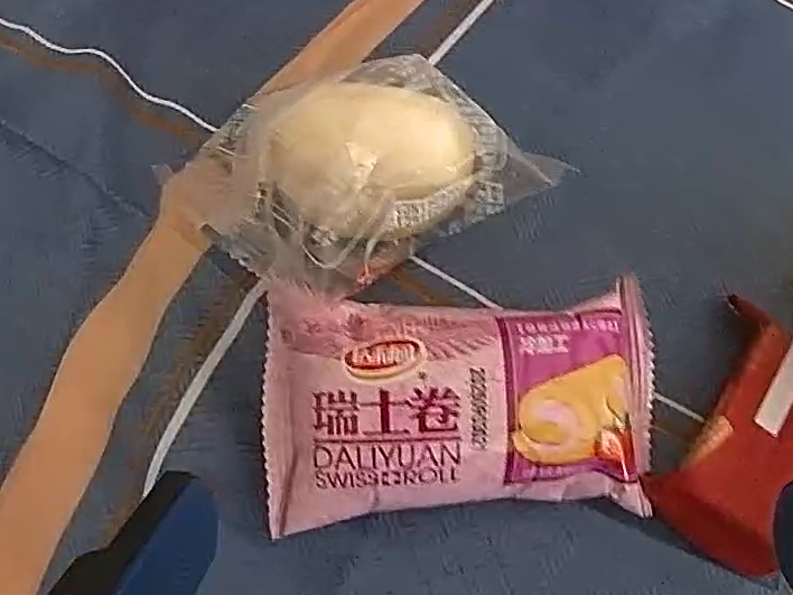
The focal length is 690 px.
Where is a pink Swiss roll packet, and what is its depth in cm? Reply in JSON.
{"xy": [391, 408], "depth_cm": 15.2}
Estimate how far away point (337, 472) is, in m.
0.151
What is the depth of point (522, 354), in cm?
16.1
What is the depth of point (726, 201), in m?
0.240
